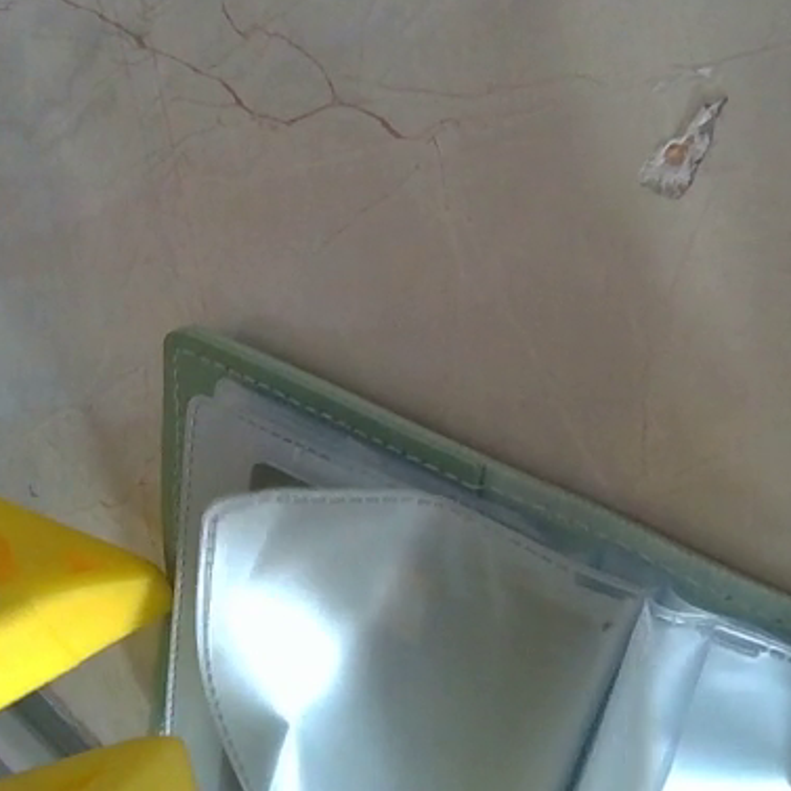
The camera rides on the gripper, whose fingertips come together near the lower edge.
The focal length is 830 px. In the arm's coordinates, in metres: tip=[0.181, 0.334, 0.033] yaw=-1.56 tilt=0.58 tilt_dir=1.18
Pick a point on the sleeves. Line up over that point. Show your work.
Sleeves: at (410, 695)
Going straight down, the gripper lands at: (557, 714)
Gap right in the picture ~ -0.023 m
Gap up in the picture ~ -0.004 m
Picture right, in the arm's axes = (cos(yaw), sin(yaw)) = (cos(-1.56), sin(-1.56)) = (0.011, -1.000)
Picture up, in the arm's axes = (-sin(yaw), cos(yaw)) = (1.000, 0.011)
Move = gap right * picture right + gap up * picture up = -0.023 * (0.011, -1.000) + (-0.004) * (1.000, 0.011) = (-0.004, 0.023) m
New position = tip + move = (0.181, 0.334) + (-0.004, 0.023) = (0.177, 0.357) m
Distance to move = sqrt((-0.004)**2 + 0.023**2) = 0.023 m
Lined up before the move (within 0.02 m)? 0.023 >= 0.02, so no
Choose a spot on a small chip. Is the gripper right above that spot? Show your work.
Small chip: at (682, 145)
Going straight down, the gripper lands at: (557, 714)
Gap right in the picture ~ 0.012 m
Gap up in the picture ~ 0.069 m
Picture right, in the arm's axes = (cos(yaw), sin(yaw)) = (cos(-1.56), sin(-1.56)) = (0.011, -1.000)
Picture up, in the arm's axes = (-sin(yaw), cos(yaw)) = (1.000, 0.011)
Move = gap right * picture right + gap up * picture up = 0.012 * (0.011, -1.000) + 0.069 * (1.000, 0.011) = (0.069, -0.011) m
New position = tip + move = (0.181, 0.334) + (0.069, -0.011) = (0.250, 0.323) m
Distance to move = sqrt(0.069**2 + (-0.011)**2) = 0.070 m
Lined up (within 0.02 m)? 0.070 >= 0.02, so no
